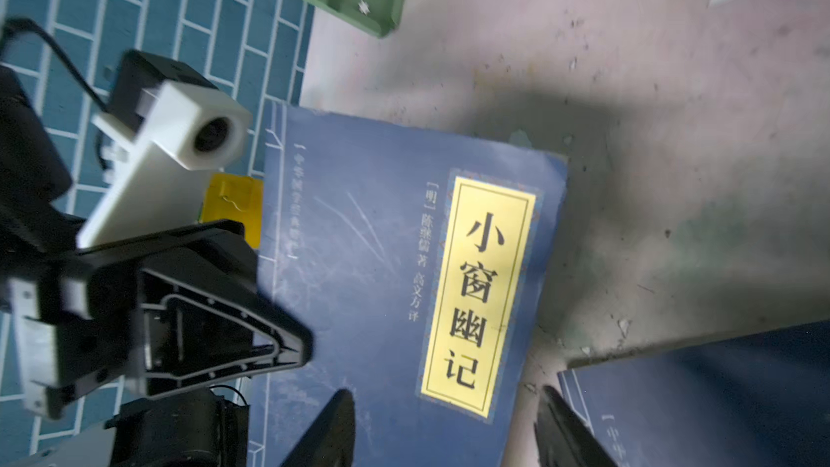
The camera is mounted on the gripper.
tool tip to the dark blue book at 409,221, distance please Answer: Roughly 6 cm
